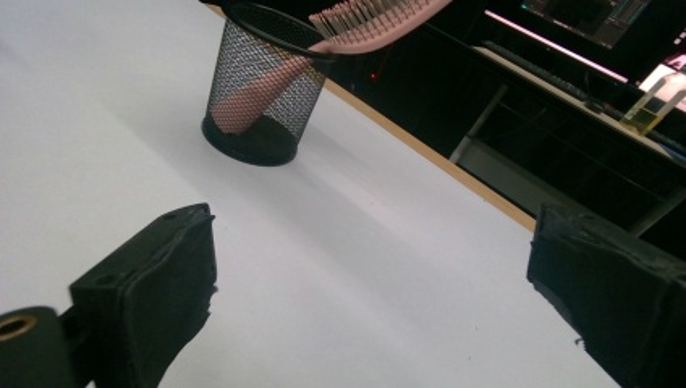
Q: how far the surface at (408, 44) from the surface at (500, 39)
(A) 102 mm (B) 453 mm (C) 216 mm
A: (B) 453 mm
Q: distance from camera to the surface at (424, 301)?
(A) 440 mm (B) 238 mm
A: (B) 238 mm
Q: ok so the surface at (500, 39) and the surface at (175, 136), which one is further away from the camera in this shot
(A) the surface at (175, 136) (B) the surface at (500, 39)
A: (B) the surface at (500, 39)
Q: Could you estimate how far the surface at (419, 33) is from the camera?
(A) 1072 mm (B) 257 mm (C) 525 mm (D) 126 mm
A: (A) 1072 mm
